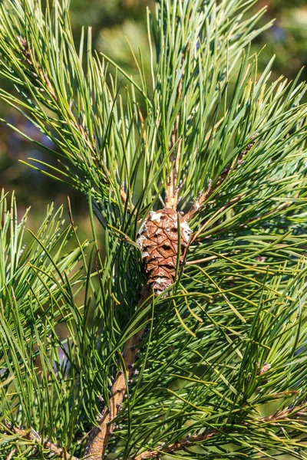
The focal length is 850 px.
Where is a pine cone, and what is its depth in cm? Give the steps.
Location: (162, 247)
Opposite edges: (156, 294), (166, 208)
Apparent size = sqrt((166 - 156)^2 + (294 - 208)^2) = 87 px
Real size ≈ 4.7 cm
Depth = focal length * real size / apparent size = 850 * 4.7 / 87 = 45.9 cm
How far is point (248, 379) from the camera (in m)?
0.428
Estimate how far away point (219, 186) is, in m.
0.480
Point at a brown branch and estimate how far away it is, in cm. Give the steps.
Location: (176, 162)
Opposite edges: (171, 208), (180, 80)
Apparent size = sqrt((180 - 171)^2 + (208 - 80)^2) = 128 px
Real size ≈ 7.6 cm
Depth = focal length * real size / apparent size = 850 * 7.6 / 128 = 50.5 cm
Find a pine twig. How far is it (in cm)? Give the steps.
Location: (115, 397)
Opposite edges: (94, 458), (149, 291)
Apparent size = sqrt((149 - 94)^2 + (458 - 291)^2) = 176 px
Real size ≈ 9.6 cm
Depth = focal length * real size / apparent size = 850 * 9.6 / 176 = 46.4 cm
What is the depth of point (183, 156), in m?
0.504
